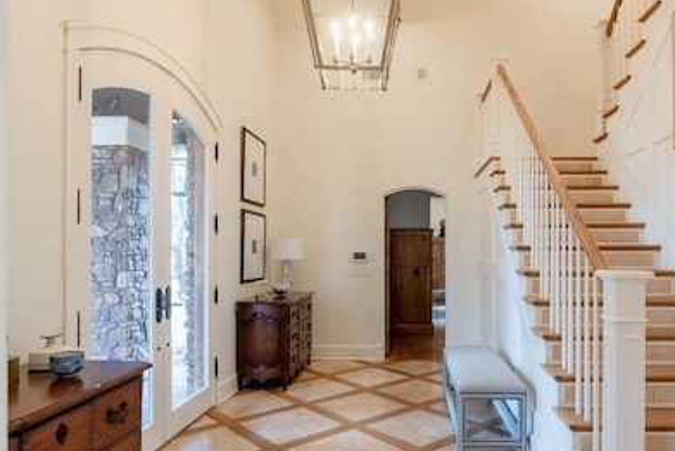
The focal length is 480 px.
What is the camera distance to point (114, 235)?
3.24 meters

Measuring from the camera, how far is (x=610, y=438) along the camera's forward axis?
187cm

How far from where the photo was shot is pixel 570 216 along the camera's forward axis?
2557 mm

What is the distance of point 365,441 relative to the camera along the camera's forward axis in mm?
3536

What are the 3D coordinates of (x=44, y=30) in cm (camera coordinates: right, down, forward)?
(-139, -94, 260)

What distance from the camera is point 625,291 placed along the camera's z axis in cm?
187

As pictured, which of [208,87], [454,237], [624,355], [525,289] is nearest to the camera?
[624,355]

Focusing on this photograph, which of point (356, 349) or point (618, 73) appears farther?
point (356, 349)

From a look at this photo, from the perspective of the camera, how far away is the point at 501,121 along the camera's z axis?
4681 millimetres

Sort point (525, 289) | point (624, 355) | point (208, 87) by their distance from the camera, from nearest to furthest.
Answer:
1. point (624, 355)
2. point (525, 289)
3. point (208, 87)

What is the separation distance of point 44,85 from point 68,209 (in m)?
0.61

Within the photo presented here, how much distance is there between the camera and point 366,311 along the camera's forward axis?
20.9ft

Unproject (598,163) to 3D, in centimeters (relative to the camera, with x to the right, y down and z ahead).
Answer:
(282, -67, 487)

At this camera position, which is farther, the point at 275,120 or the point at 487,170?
the point at 275,120

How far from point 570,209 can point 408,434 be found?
2.16 metres

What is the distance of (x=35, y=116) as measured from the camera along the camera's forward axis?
2534 mm

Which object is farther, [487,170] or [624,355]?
[487,170]

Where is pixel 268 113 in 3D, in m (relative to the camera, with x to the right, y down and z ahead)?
(-0.81, -1.38, 6.21)

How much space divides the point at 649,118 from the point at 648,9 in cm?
91

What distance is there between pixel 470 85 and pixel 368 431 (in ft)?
15.0

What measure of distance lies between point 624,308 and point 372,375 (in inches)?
154

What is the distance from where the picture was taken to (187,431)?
3873 millimetres

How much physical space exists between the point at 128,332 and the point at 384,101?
4.36 meters
